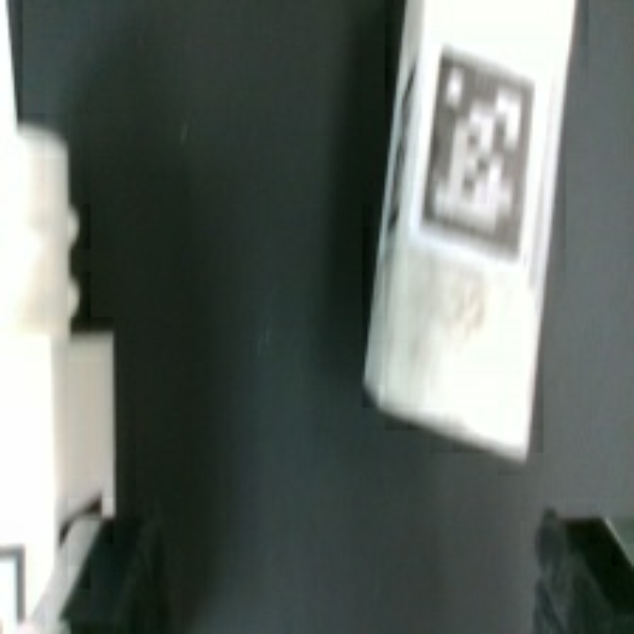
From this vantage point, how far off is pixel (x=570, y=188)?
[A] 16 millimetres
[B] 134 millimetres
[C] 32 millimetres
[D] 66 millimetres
B

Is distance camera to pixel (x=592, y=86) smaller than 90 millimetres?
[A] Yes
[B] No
B

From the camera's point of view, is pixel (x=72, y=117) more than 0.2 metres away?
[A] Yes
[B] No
B

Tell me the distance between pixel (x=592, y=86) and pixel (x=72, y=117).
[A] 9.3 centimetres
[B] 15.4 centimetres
B

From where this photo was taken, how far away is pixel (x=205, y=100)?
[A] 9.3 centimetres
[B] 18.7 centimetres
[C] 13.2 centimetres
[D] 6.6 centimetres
C

